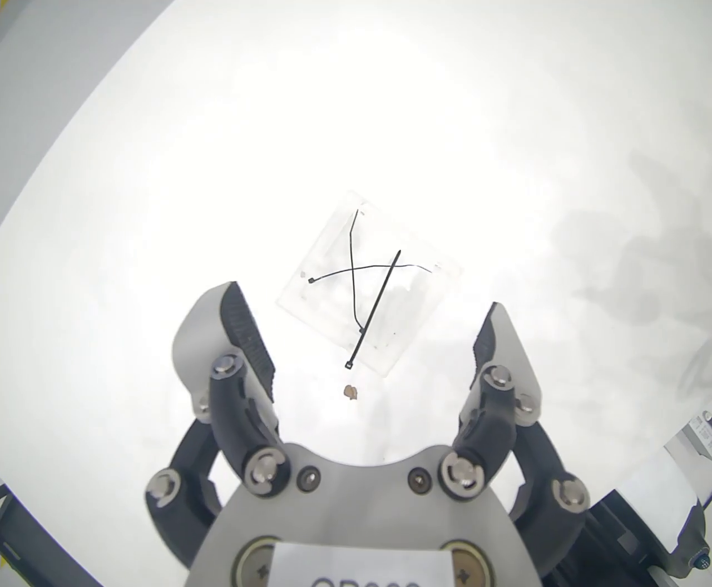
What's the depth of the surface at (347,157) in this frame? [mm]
Roughly 207 mm
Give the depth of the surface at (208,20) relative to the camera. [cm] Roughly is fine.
Roughly 20 cm
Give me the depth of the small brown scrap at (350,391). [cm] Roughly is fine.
Roughly 23 cm
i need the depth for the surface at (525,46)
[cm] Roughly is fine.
Roughly 19 cm
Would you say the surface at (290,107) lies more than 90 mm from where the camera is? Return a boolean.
True
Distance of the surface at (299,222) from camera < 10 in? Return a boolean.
True
